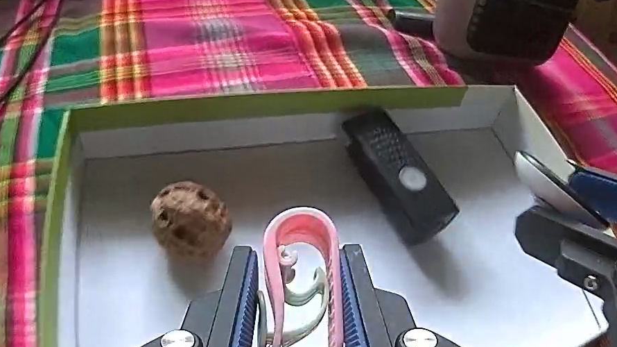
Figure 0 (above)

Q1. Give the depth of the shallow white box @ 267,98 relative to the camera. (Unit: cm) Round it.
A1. 19

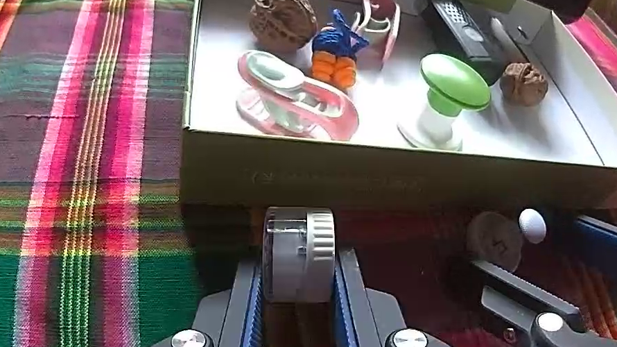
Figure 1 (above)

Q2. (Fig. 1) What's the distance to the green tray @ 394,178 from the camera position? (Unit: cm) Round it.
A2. 13

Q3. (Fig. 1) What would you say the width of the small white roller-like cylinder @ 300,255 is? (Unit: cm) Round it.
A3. 2

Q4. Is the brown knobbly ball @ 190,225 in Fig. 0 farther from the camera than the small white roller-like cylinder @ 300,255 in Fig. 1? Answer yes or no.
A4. yes

